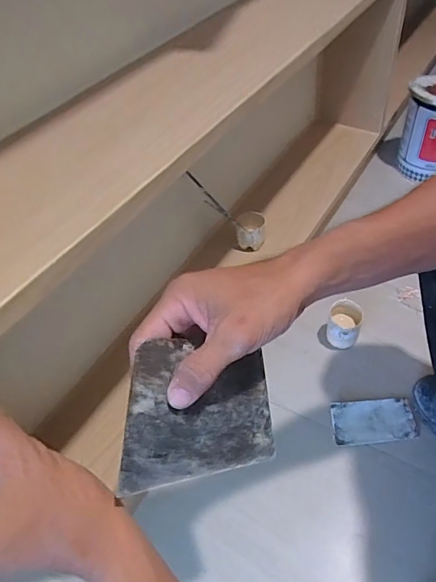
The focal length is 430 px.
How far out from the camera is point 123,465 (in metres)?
0.27

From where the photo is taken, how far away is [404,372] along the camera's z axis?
720 mm

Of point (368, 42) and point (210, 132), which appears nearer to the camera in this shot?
point (210, 132)

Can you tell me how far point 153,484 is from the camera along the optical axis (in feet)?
0.90

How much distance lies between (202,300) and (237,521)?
0.46 m

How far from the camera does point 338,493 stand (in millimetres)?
606

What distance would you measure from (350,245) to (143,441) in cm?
19.3

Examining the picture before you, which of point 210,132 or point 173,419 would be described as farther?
point 210,132

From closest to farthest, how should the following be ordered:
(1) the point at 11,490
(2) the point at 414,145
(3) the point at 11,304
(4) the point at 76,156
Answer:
(1) the point at 11,490, (3) the point at 11,304, (4) the point at 76,156, (2) the point at 414,145

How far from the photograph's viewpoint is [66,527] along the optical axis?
25.2 centimetres

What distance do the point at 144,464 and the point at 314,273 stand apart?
0.17 m

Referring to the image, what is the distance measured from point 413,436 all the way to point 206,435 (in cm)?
49.5

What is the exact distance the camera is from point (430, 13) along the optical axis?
1746mm

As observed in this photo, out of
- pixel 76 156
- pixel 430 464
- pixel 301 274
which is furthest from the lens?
pixel 430 464

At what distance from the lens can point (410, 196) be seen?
31.5cm

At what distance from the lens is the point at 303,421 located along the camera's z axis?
69.0 centimetres

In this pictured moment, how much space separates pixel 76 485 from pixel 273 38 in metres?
0.70

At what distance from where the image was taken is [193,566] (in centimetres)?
58.0

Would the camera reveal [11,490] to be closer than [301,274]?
Yes

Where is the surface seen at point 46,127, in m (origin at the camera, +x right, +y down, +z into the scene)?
(-0.146, -0.144, 0.439)

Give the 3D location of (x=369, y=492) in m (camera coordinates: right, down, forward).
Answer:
(0.235, 0.311, 0.599)

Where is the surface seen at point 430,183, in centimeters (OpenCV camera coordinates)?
(17.0, -8.4, 31.9)

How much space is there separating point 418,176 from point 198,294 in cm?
104.9
